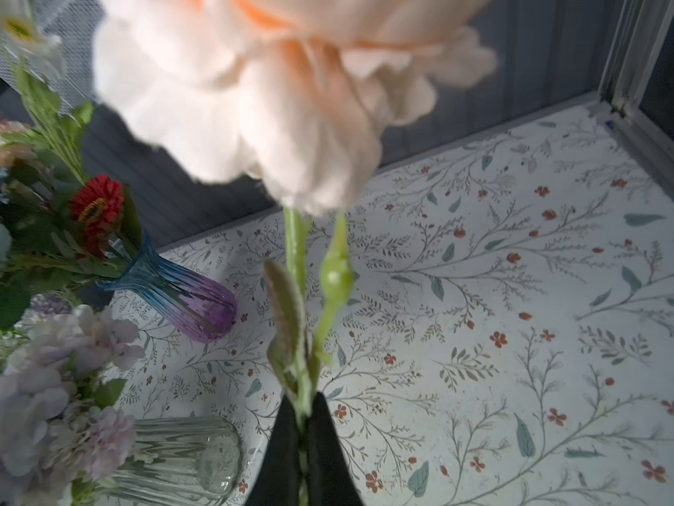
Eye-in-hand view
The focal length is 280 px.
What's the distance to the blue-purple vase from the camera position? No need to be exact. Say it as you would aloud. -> Forty-four centimetres
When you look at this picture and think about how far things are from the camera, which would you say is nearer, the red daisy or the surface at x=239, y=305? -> The red daisy
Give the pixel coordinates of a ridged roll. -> No ridged roll in this image
